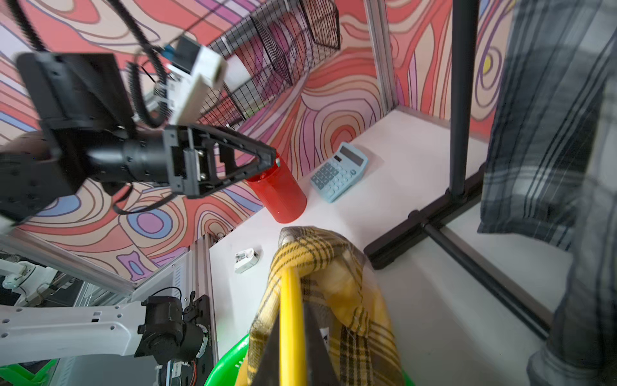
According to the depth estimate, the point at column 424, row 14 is 48 cm from the camera.
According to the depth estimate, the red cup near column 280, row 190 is 51 cm from the camera.
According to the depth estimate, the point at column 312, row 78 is 60 cm from the camera.
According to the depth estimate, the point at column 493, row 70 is 43 cm from the camera.
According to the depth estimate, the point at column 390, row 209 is 47 cm from the camera.
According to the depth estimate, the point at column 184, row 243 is 70 cm from the camera.
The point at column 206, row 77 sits 23 cm from the camera.
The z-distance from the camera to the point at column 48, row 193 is 21 cm.
